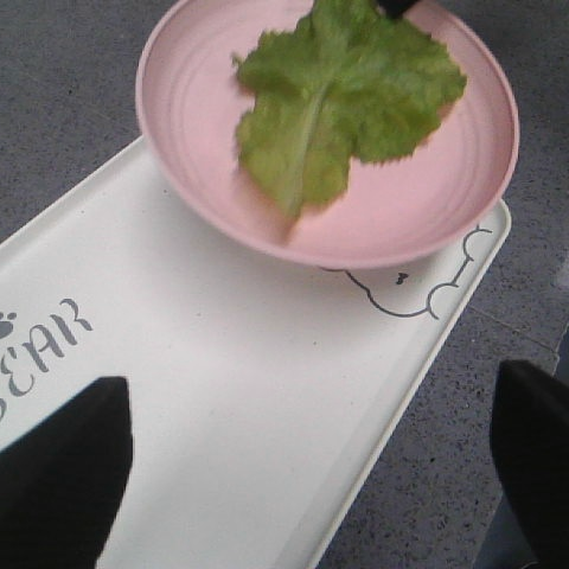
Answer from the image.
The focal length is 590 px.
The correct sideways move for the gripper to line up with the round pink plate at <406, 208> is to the right.
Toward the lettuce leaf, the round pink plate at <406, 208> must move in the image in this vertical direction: up.
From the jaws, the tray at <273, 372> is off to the left as seen in the photo.
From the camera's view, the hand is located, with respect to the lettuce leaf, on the left.
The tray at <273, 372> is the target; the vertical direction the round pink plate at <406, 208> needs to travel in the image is down.
